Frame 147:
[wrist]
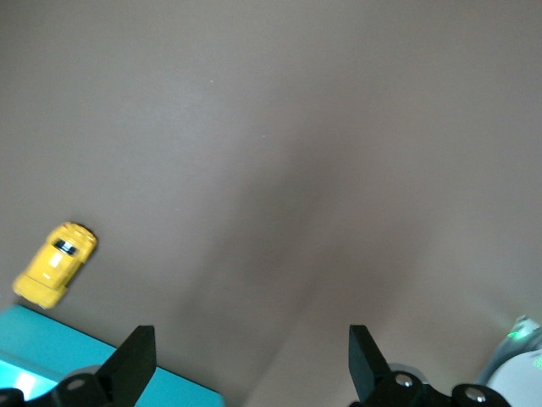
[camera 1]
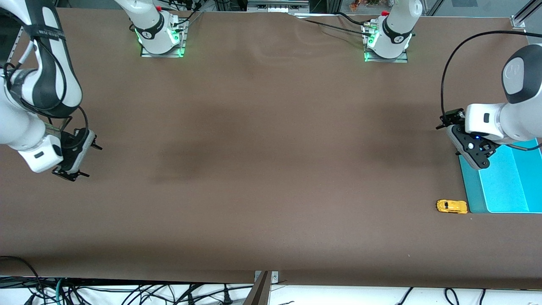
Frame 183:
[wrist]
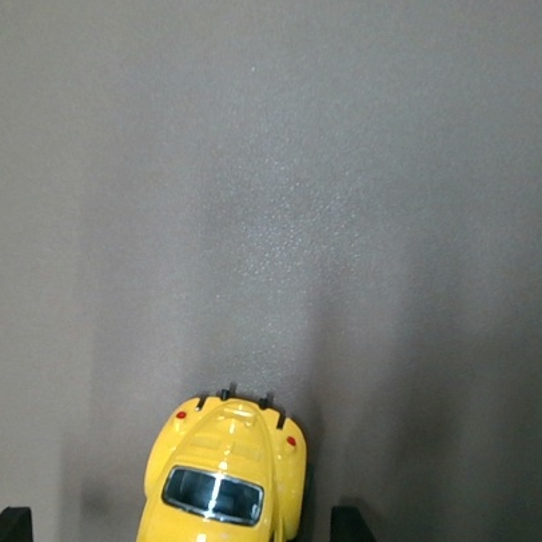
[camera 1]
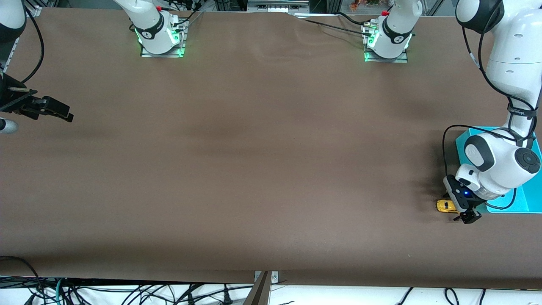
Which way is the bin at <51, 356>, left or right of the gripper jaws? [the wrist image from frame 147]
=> left
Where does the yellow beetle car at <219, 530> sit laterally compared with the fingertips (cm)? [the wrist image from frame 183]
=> 1.2 right
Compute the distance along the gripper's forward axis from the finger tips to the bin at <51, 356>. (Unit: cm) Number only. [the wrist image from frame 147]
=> 17.6
